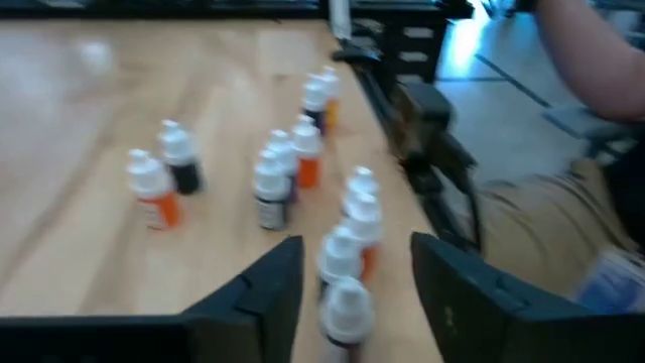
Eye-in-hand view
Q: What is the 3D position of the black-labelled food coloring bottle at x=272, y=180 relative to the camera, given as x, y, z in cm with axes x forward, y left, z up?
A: (18.9, 3.0, 0.3)
